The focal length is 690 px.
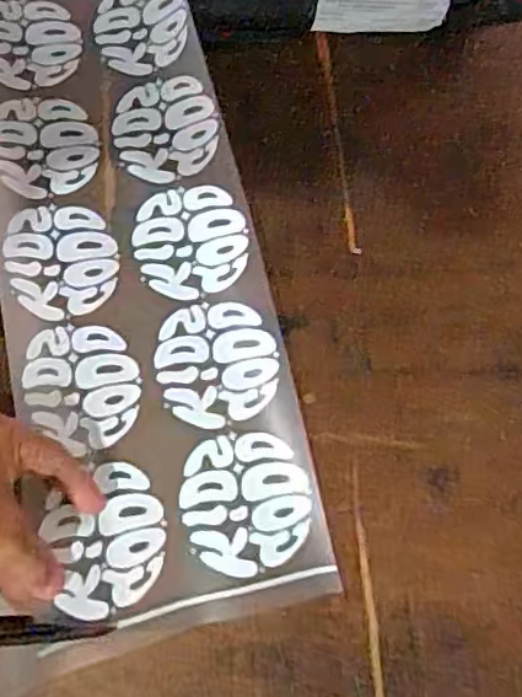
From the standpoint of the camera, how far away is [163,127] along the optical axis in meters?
0.47

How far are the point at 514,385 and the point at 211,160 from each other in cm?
25.5

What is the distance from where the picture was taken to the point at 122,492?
44.0 centimetres

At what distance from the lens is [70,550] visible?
1.353ft

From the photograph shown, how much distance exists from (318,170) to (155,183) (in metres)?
0.12

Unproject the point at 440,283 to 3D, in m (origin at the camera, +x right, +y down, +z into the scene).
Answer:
(0.125, -0.053, 0.523)

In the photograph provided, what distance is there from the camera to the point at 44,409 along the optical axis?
1.350 feet

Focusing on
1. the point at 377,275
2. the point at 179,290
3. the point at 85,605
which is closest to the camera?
the point at 85,605

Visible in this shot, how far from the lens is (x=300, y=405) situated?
0.48 m

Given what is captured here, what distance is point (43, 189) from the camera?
1.445ft

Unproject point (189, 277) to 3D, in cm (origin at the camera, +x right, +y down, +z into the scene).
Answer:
(-4.9, -5.0, 46.7)

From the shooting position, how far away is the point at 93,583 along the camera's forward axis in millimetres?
420

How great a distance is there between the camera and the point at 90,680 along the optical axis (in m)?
0.43

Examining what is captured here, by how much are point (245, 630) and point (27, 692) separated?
12.4 centimetres

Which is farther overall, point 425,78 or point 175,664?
point 425,78

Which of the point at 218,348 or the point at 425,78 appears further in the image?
the point at 425,78

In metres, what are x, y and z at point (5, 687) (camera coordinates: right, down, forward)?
(-0.140, 0.172, 0.413)

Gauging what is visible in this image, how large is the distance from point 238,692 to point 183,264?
241 mm

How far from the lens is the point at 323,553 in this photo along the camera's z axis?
47.1cm

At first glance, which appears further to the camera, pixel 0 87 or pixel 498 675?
pixel 498 675

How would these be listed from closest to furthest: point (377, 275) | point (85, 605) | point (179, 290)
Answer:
point (85, 605) < point (179, 290) < point (377, 275)

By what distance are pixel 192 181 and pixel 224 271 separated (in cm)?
6.6

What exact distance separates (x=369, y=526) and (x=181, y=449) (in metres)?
0.12
